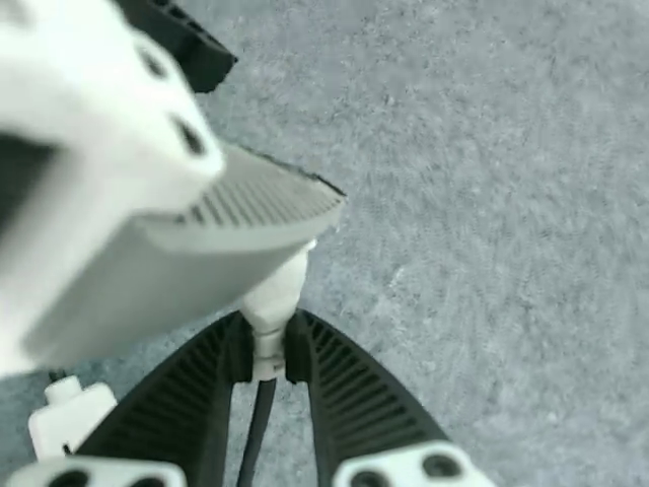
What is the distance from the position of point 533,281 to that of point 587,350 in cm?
4.3

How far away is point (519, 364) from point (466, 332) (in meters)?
0.029

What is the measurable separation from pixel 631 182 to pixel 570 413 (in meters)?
0.149

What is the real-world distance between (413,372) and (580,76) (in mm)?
229

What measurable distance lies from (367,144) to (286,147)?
1.86 inches

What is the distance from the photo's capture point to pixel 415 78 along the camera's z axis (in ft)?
0.943

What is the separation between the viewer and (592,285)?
0.254m

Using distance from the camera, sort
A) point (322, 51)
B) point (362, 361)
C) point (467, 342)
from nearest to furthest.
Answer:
point (362, 361) → point (467, 342) → point (322, 51)

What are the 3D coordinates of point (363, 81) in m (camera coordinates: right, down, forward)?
(0.028, -0.096, 0.281)

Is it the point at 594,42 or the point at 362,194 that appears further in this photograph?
the point at 594,42

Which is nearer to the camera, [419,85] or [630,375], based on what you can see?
[630,375]

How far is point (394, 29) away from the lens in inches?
11.78

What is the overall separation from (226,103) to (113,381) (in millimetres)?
157

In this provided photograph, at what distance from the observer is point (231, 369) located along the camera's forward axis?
11.2 cm

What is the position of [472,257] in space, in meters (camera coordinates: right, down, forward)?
(0.084, 0.010, 0.251)

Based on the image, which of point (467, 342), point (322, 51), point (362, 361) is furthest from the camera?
point (322, 51)

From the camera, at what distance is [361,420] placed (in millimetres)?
89

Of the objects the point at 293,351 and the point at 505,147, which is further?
the point at 505,147

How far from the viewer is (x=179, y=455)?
0.264ft

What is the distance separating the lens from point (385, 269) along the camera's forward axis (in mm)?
244

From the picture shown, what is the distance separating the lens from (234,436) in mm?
200

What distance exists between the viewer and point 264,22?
0.288 metres

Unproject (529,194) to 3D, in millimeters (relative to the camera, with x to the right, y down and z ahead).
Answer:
(123, -26, 269)
